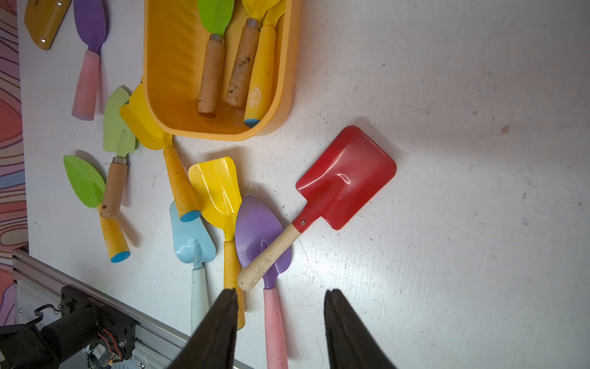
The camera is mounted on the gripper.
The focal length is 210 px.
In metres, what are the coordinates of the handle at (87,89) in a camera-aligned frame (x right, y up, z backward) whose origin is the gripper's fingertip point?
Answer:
-0.310, 0.189, -0.226
